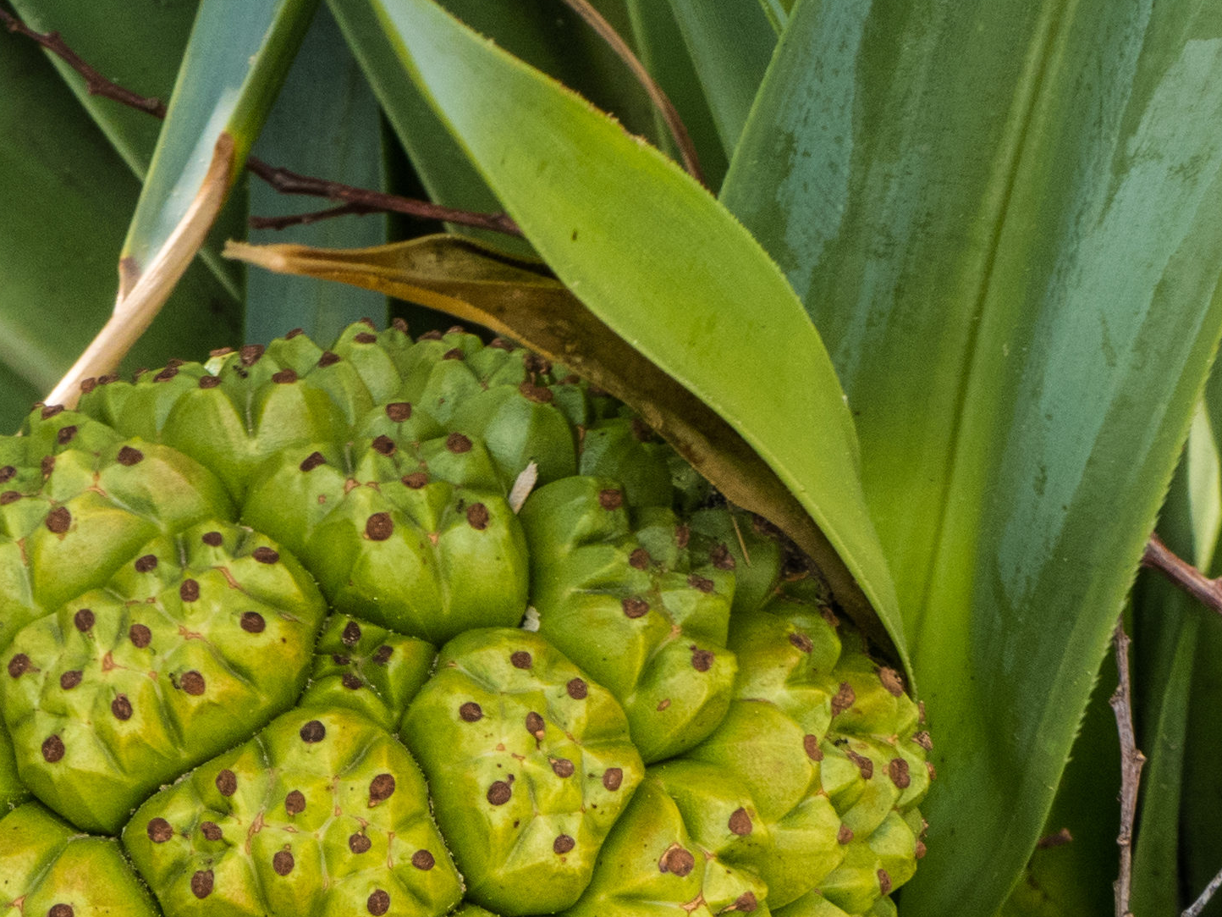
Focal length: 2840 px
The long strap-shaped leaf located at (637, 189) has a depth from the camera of 36.6 cm.
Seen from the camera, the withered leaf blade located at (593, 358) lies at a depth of 42.4 cm.
